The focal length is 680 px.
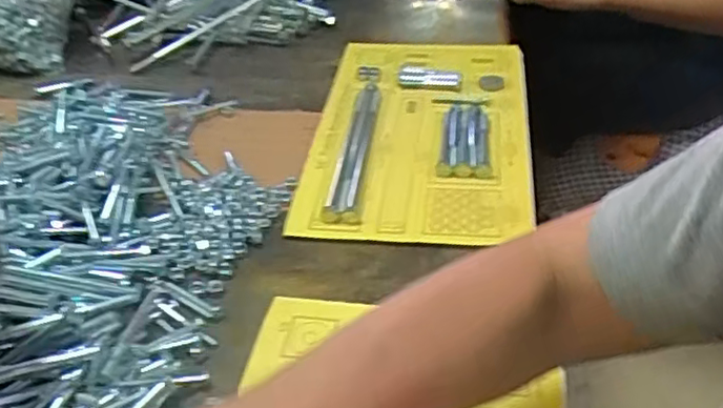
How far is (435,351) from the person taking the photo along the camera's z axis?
0.32 m

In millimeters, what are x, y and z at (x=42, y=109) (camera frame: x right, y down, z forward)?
(-323, -95, 687)

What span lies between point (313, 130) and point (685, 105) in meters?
0.65

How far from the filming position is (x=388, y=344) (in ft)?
1.05

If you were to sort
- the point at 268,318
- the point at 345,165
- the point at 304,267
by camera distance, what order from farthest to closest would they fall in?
1. the point at 345,165
2. the point at 304,267
3. the point at 268,318

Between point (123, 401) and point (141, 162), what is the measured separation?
0.835ft

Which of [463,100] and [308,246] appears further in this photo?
[463,100]

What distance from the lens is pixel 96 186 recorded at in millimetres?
581

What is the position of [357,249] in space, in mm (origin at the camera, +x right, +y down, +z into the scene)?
(-3, 38, 572)

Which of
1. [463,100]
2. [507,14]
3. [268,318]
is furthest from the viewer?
[507,14]

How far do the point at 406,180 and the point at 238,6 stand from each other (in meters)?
0.38

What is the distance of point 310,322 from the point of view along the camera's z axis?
50.6cm

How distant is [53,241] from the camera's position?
551mm

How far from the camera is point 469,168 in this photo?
627 millimetres

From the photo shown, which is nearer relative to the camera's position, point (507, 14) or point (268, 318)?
point (268, 318)

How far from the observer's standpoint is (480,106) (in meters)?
0.72

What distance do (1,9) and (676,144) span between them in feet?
3.15

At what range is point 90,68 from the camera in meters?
0.79

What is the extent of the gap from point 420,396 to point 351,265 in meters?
0.24

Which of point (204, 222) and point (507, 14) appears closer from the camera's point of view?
point (204, 222)

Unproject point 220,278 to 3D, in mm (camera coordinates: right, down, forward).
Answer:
(-114, 60, 547)

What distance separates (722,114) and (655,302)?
2.929 ft

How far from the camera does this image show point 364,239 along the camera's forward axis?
1.897 feet
